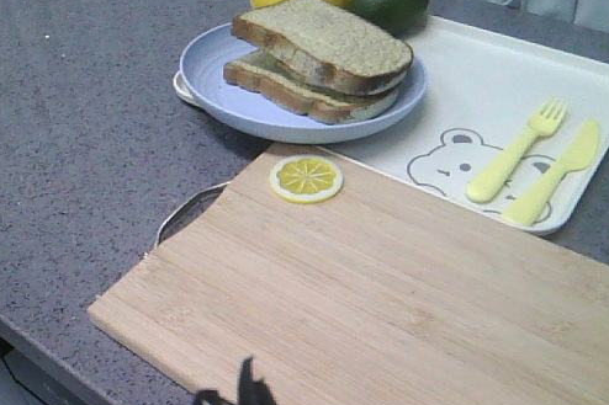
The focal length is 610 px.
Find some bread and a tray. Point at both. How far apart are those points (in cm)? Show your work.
Bread: at (255, 72), depth ≈ 55.8 cm
Tray: at (491, 79), depth ≈ 59.5 cm
Gap in the image plane ≈ 23.1 cm
Depth gap = 59.5 - 55.8 = 3.7 cm
Distance = sqrt(gap in the image plane^2 + depth gap^2) = sqrt(23.1^2 + 3.7^2) = 23.4 cm
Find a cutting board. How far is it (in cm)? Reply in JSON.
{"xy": [433, 346], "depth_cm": 37.8}
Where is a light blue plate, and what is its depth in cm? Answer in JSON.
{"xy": [244, 110], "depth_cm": 55.4}
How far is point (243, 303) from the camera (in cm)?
40.7
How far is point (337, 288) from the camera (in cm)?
41.2
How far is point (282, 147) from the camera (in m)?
0.518
